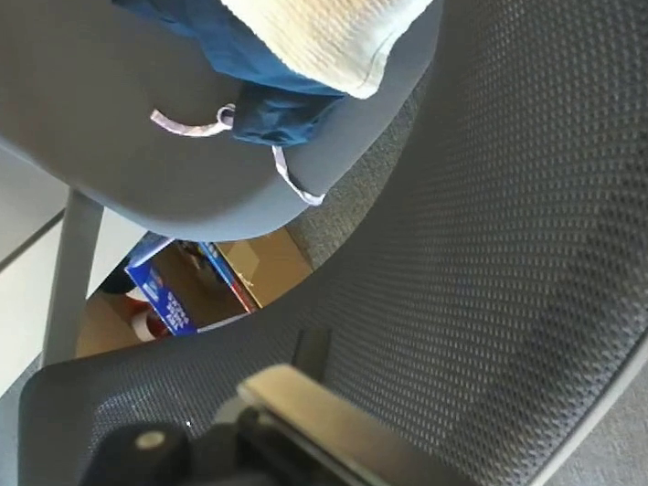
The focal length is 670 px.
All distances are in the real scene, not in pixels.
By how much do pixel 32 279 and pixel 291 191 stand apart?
0.418m

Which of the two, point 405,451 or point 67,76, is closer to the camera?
point 405,451

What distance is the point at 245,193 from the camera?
2.061 ft

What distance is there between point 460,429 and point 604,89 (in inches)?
4.33

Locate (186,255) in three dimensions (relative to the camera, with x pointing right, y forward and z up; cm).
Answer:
(-26.7, 135.1, -2.5)

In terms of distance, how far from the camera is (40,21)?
599 millimetres

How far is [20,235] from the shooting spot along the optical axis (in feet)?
2.879

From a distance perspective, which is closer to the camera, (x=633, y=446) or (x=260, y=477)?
(x=260, y=477)

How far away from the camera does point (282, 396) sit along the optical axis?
0.113 meters

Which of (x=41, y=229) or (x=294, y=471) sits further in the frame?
(x=41, y=229)

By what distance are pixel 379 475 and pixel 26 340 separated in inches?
32.56

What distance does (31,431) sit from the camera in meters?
0.461

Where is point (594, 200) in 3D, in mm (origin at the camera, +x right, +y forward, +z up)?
(72, 172, 11)

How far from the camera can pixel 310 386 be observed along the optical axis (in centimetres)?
12.0

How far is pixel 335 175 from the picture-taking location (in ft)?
1.987

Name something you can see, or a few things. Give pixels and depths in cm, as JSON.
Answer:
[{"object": "cardboard box", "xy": [264, 264], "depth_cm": 137.4}]

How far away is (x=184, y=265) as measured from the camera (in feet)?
4.479

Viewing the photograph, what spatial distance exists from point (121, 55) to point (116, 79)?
0.072ft
